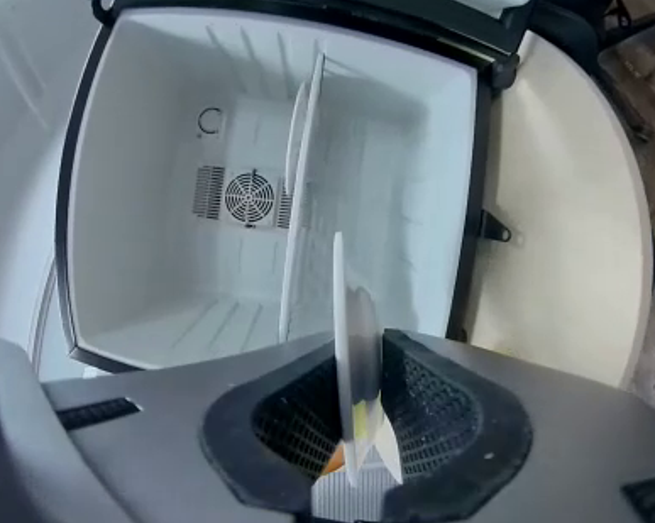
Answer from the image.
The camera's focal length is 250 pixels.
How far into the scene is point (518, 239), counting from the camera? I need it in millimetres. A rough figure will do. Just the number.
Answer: 209
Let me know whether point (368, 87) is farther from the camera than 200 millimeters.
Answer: Yes
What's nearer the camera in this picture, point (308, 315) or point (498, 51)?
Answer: point (498, 51)
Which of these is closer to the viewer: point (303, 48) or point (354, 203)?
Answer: point (303, 48)
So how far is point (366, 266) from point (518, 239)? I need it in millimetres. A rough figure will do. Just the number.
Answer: 273
